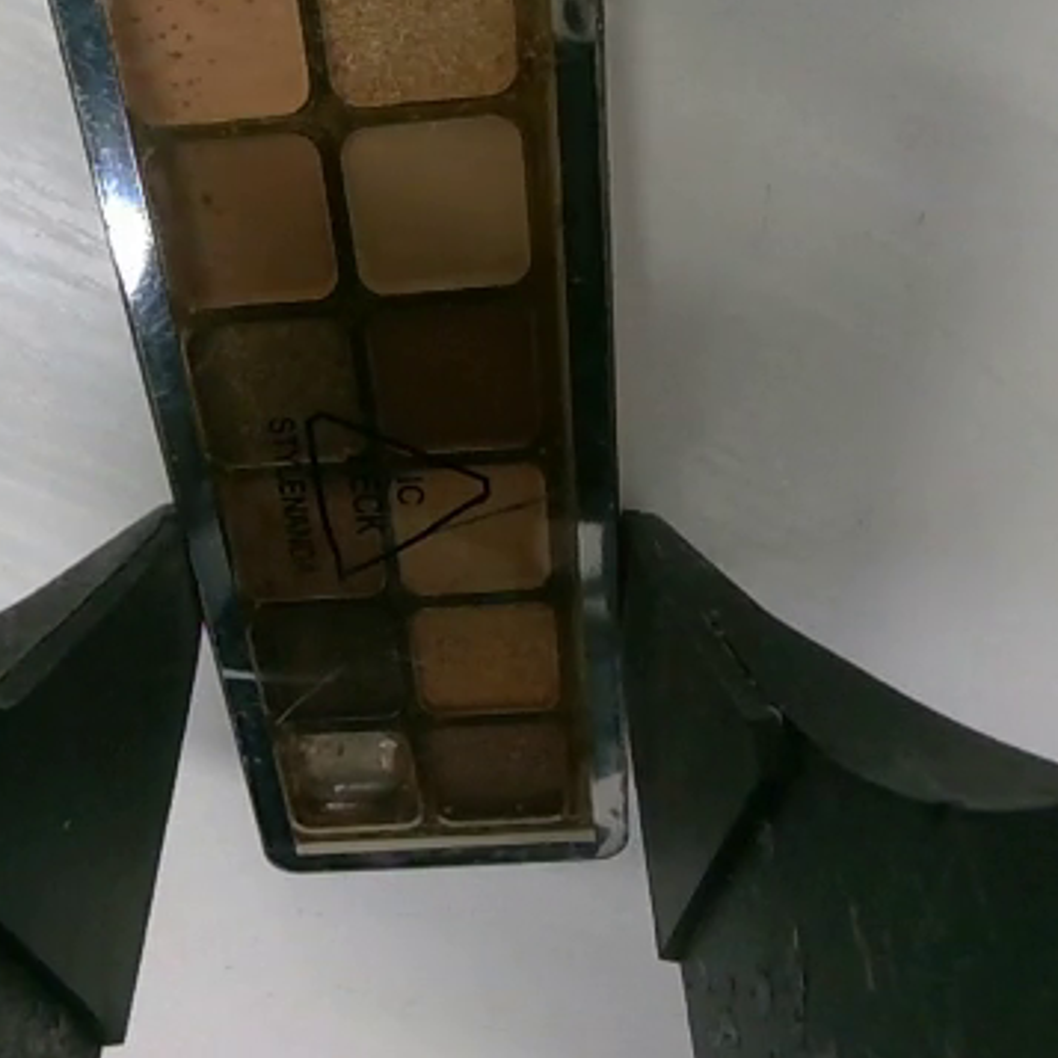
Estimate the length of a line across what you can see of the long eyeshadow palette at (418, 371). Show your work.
Physical span ~ 5.2 cm
Opposite edges: (152, 396), (610, 354)
Span in pixels = sqrt((610 - 152)**2 + (396 - 354)**2) = 460 px
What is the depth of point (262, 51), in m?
0.12
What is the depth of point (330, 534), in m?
0.14
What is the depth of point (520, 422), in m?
0.13
